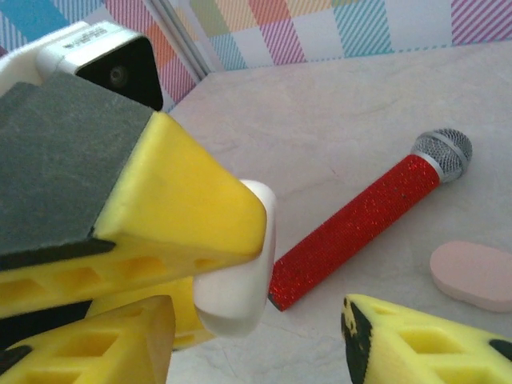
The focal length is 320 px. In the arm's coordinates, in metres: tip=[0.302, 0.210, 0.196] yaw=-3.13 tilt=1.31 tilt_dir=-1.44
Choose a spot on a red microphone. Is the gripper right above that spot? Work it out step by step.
Red microphone: at (440, 158)
Where the gripper would land: (257, 311)
Gap right in the image ≈ 0.117 m
Gap up in the image ≈ 0.178 m
Image right, in the arm's axes = (cos(yaw), sin(yaw)) = (cos(-3.13), sin(-3.13)) = (-1.000, -0.012)
Image up, in the arm's axes = (-sin(yaw), cos(yaw)) = (0.012, -1.000)
Move = gap right × image right + gap up × image up = 0.117 × (-1.000, -0.012) + 0.178 × (0.012, -1.000) = (-0.115, -0.179) m
Target = tip + move = (0.302, 0.210) + (-0.115, -0.179) = (0.187, 0.031) m
Distance to move = √((-0.115)² + (-0.179)²) = 0.213 m
Lined up (within 0.02 m)? 0.213 ≥ 0.02, so no
